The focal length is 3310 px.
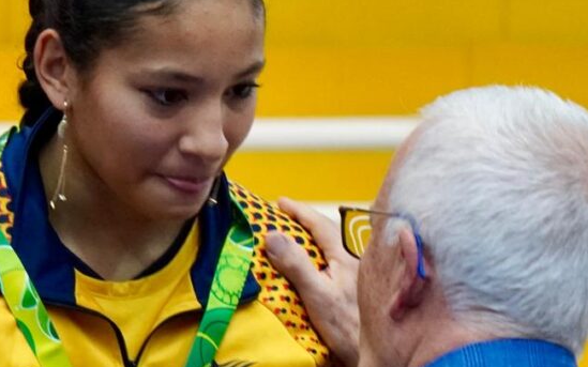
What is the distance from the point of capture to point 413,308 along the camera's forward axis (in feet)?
10.2

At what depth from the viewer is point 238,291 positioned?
3.82m

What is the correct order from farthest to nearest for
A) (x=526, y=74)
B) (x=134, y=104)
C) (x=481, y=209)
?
(x=526, y=74)
(x=134, y=104)
(x=481, y=209)

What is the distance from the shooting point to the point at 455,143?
3.03 meters

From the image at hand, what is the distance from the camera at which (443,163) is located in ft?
9.94

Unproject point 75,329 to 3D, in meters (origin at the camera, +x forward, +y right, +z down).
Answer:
(3.69, -0.24, 0.16)

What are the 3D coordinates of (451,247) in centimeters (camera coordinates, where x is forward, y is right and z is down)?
(299, 14, 6)

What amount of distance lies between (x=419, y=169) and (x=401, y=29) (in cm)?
607

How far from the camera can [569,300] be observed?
3.05 meters

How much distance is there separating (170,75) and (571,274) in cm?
68

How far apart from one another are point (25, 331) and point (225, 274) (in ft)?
1.09

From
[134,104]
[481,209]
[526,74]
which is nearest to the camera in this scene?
[481,209]

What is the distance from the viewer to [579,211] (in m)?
3.00

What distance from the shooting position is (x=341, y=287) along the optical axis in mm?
3924

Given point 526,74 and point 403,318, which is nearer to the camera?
point 403,318

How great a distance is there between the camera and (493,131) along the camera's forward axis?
3.02 m

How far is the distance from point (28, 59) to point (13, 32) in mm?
5370

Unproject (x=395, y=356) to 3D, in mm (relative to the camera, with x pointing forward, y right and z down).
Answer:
(3158, 97, 166)

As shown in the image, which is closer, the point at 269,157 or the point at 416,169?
the point at 416,169

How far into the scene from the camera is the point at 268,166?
357 inches

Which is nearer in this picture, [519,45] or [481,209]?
[481,209]

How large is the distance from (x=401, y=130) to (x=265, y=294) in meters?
1.94

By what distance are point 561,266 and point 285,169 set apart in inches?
240
